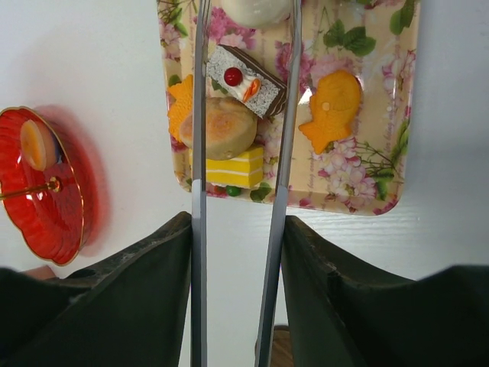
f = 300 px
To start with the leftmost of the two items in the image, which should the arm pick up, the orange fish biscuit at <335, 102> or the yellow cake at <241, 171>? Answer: The yellow cake
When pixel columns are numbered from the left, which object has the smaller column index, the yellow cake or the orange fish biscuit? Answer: The yellow cake
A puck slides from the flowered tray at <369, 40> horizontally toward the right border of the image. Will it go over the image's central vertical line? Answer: No
